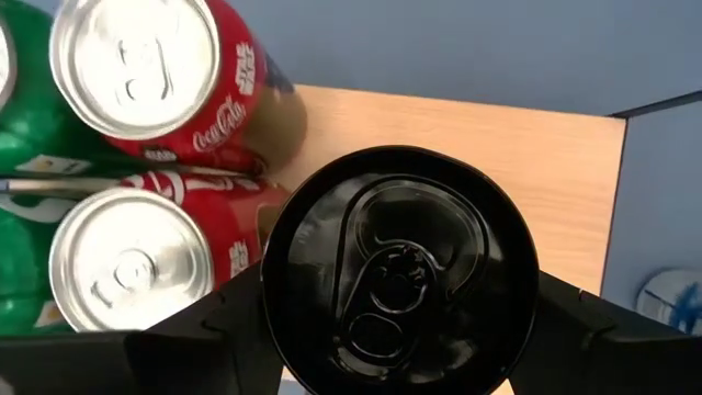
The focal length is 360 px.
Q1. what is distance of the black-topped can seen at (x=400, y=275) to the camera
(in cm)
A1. 8.0

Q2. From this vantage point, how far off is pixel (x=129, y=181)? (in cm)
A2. 12.8

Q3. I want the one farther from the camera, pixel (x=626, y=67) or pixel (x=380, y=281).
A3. pixel (x=626, y=67)

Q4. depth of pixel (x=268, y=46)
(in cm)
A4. 27.8

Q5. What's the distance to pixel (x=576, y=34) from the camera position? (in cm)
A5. 26.4

